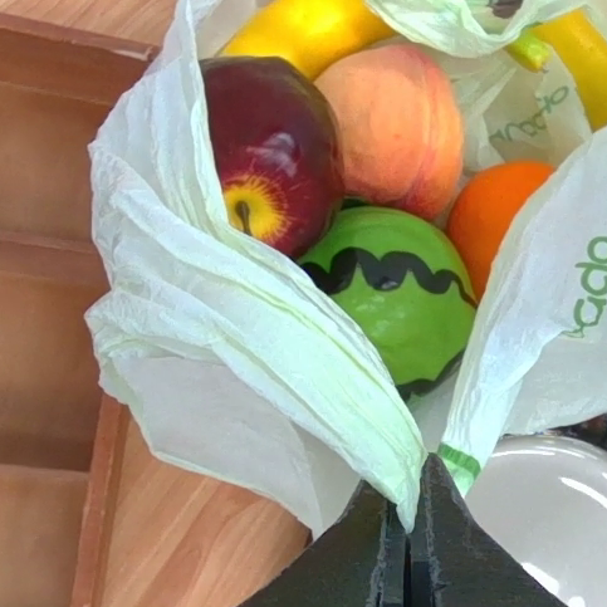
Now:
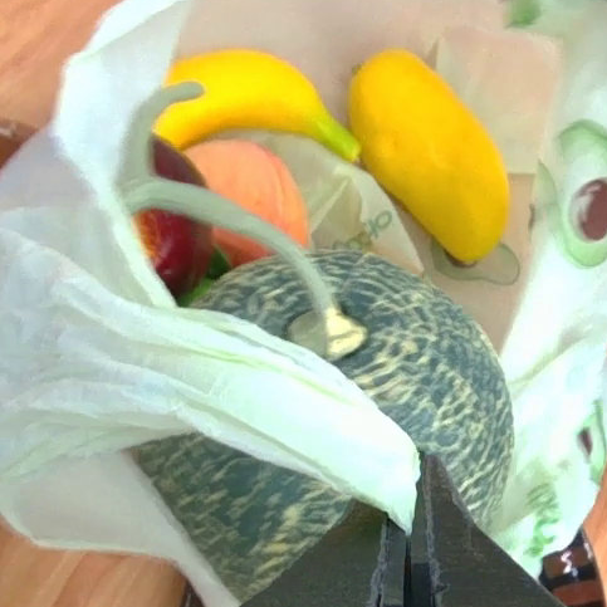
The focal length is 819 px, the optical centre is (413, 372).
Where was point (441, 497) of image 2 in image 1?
on the gripper
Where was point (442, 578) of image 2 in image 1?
on the gripper
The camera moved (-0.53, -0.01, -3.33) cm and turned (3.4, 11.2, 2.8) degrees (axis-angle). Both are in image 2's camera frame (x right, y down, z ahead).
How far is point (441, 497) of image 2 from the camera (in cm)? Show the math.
Same point in image 1: it moves with the camera, so can't triangulate
Depth ≈ 12.2 cm
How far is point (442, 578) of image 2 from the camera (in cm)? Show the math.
Same point in image 1: it moves with the camera, so can't triangulate
Depth ≈ 9.1 cm
